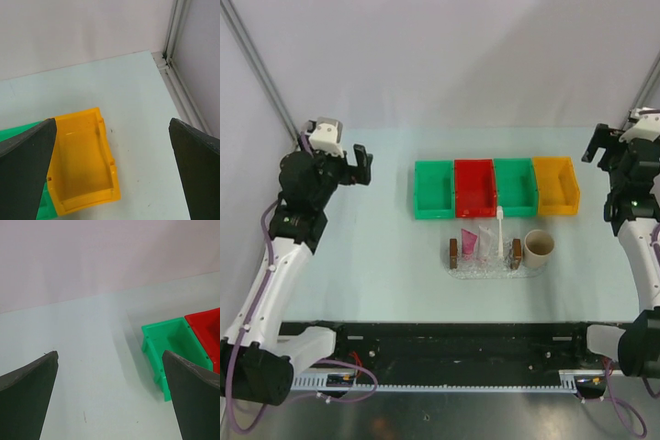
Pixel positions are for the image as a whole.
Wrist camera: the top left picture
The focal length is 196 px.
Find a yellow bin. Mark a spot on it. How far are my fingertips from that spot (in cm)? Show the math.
Where the fingertips would meet: pixel (112, 123), depth: about 14.9 cm
Yellow bin: pixel (81, 162), depth: about 43.5 cm
Forward = object depth - fingertip depth = 43.5 - 14.9 = 28.6 cm
Right of the fingertips: about -7.0 cm
Down from the fingertips: about 12.0 cm
Distance = sqrt(forward^2 + right^2 + down^2) = sqrt(28.6^2 + (-7.0)^2 + 12.0^2) = 31.8 cm
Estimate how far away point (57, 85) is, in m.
0.57
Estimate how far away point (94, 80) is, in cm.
56.7
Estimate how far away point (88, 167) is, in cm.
42.9
